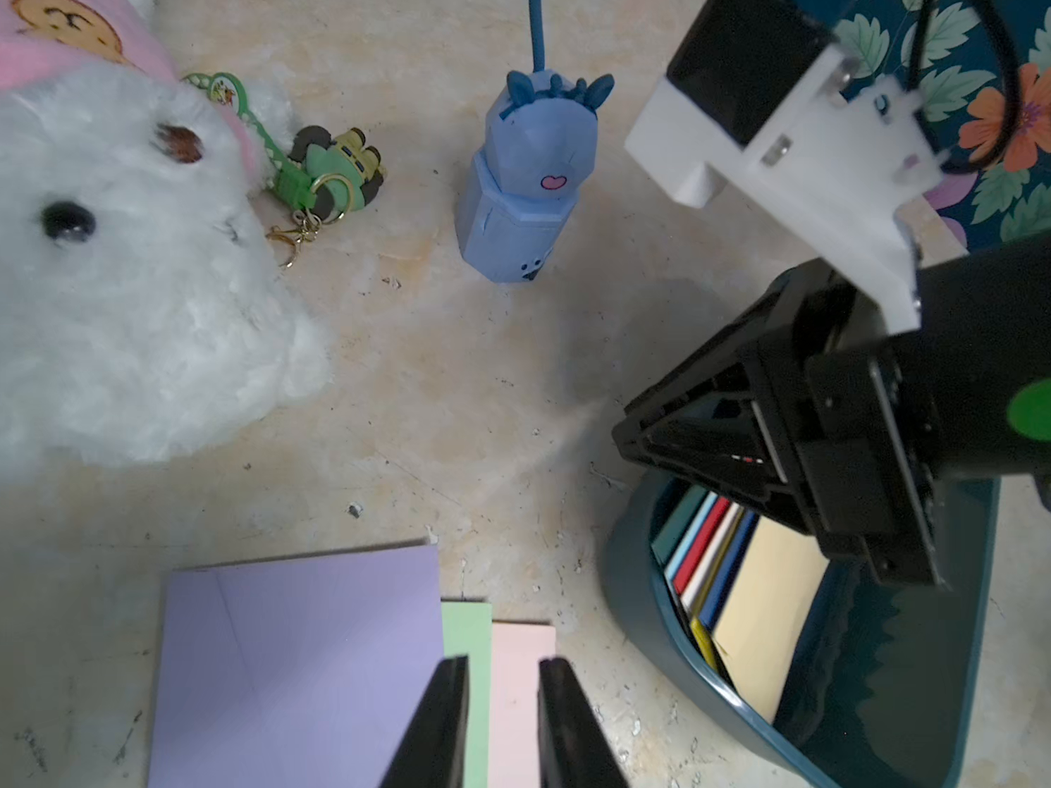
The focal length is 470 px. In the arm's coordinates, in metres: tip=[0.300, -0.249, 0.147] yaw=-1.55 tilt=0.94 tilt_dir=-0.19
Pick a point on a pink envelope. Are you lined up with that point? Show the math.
Pink envelope: pixel (518, 690)
Going straight down, the gripper lands at: (427, 665)
Offset right in the image ≈ 0.043 m
Offset up in the image ≈ -0.010 m
Image right, in the arm's axes = (cos(yaw), sin(yaw)) = (cos(-1.55), sin(-1.55)) = (0.021, -1.000)
Image up, in the arm's axes = (-sin(yaw), cos(yaw)) = (1.000, 0.021)
Move = offset right · image right + offset up · image up = 0.043 · (0.021, -1.000) + (-0.010) · (1.000, 0.021) = (-0.009, -0.043) m
Target = tip + move = (0.300, -0.249) + (-0.009, -0.043) = (0.291, -0.292) m
Distance to move = √((-0.009)² + (-0.043)²) = 0.044 m
Lined up (within 0.02 m)? 0.044 ≥ 0.02, so no
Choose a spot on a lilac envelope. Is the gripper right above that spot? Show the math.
Lilac envelope: pixel (294, 684)
Going straight down, the gripper lands at: (427, 665)
Offset right in the image ≈ -0.054 m
Offset up in the image ≈ -0.007 m
Image right, in the arm's axes = (cos(yaw), sin(yaw)) = (cos(-1.55), sin(-1.55)) = (0.021, -1.000)
Image up, in the arm's axes = (-sin(yaw), cos(yaw)) = (1.000, 0.021)
Move = offset right · image right + offset up · image up = -0.054 · (0.021, -1.000) + (-0.007) · (1.000, 0.021) = (-0.008, 0.054) m
Target = tip + move = (0.300, -0.249) + (-0.008, 0.054) = (0.292, -0.195) m
Distance to move = √((-0.008)² + 0.054²) = 0.055 m
Lined up (within 0.02 m)? 0.055 ≥ 0.02, so no
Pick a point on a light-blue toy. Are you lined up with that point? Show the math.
Light-blue toy: pixel (526, 179)
Going straight down, the gripper lands at: (427, 665)
Offset right in the image ≈ 0.023 m
Offset up in the image ≈ 0.205 m
Image right, in the arm's axes = (cos(yaw), sin(yaw)) = (cos(-1.55), sin(-1.55)) = (0.021, -1.000)
Image up, in the arm's axes = (-sin(yaw), cos(yaw)) = (1.000, 0.021)
Move = offset right · image right + offset up · image up = 0.023 · (0.021, -1.000) + 0.205 · (1.000, 0.021) = (0.205, -0.019) m
Target = tip + move = (0.300, -0.249) + (0.205, -0.019) = (0.505, -0.268) m
Distance to move = √(0.205² + (-0.019)²) = 0.206 m
Lined up (within 0.02 m)? 0.206 ≥ 0.02, so no
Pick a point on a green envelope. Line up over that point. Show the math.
Green envelope: pixel (462, 636)
Going straight down, the gripper lands at: (427, 665)
Offset right in the image ≈ 0.015 m
Offset up in the image ≈ 0.011 m
Image right, in the arm's axes = (cos(yaw), sin(yaw)) = (cos(-1.55), sin(-1.55)) = (0.021, -1.000)
Image up, in the arm's axes = (-sin(yaw), cos(yaw)) = (1.000, 0.021)
Move = offset right · image right + offset up · image up = 0.015 · (0.021, -1.000) + 0.011 · (1.000, 0.021) = (0.011, -0.015) m
Target = tip + move = (0.300, -0.249) + (0.011, -0.015) = (0.311, -0.264) m
Distance to move = √(0.011² + (-0.015)²) = 0.019 m
Lined up before moving (within 0.02 m)? 0.019 < 0.02, so yes
